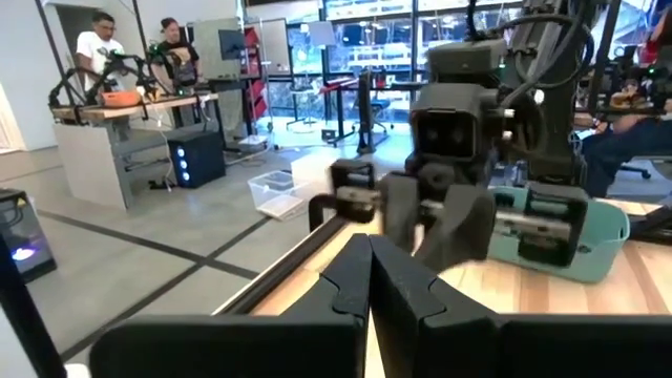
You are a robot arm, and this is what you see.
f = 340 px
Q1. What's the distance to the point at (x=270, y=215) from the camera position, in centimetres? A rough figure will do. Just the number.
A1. 273

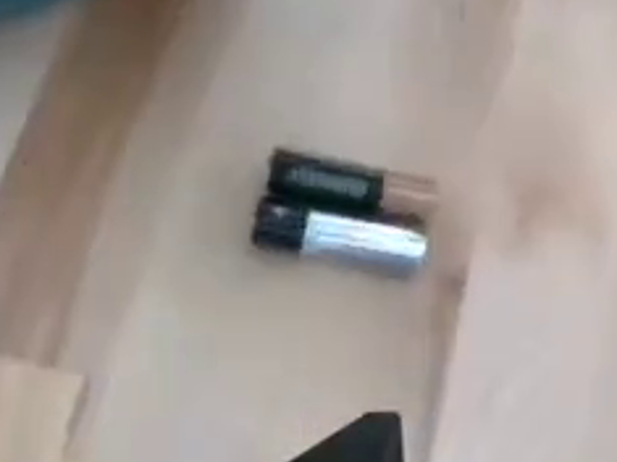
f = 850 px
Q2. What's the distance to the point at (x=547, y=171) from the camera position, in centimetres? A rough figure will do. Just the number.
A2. 27

